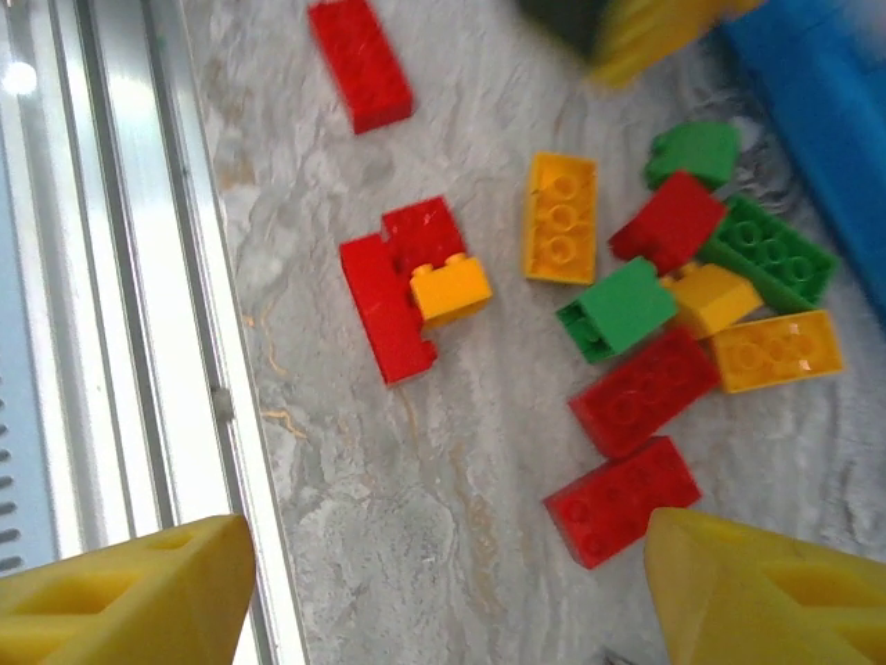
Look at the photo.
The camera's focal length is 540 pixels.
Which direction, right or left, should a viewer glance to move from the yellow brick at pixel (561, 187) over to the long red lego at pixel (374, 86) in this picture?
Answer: left
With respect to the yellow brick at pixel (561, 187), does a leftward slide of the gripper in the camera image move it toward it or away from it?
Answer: away from it
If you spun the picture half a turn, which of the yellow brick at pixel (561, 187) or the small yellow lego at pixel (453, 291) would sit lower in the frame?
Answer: the yellow brick
